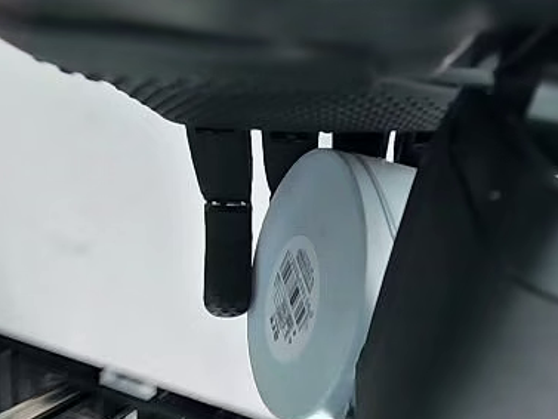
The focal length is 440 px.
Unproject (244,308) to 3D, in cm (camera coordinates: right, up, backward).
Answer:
(-1.0, -3.0, -13.3)

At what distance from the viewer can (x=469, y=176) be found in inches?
1.89

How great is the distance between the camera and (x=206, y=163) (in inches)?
5.19

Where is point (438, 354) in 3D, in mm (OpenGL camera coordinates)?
(19, -17, -50)

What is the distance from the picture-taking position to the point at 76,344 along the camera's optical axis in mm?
454

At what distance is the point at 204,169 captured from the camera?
0.438ft

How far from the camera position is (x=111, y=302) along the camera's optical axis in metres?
0.430

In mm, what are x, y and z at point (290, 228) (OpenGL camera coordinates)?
(3, -5, -108)

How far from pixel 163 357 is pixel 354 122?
37.9 centimetres

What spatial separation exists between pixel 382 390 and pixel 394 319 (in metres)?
0.011

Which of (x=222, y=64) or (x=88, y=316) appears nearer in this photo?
(x=222, y=64)

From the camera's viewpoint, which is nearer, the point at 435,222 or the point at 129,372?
the point at 435,222

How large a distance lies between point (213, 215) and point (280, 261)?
0.034 metres

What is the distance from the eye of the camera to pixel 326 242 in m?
0.091

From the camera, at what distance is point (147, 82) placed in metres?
0.073

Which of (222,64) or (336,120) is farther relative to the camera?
(336,120)

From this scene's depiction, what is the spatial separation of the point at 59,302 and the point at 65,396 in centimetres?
10.0

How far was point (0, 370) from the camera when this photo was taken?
0.493 meters

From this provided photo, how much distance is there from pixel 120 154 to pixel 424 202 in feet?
1.270

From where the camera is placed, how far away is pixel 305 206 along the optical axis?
0.103 metres

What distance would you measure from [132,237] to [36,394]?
0.219m

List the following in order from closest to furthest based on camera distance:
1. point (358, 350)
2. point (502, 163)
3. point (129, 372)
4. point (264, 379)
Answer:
point (502, 163) < point (358, 350) < point (264, 379) < point (129, 372)

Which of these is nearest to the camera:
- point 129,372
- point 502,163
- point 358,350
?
point 502,163
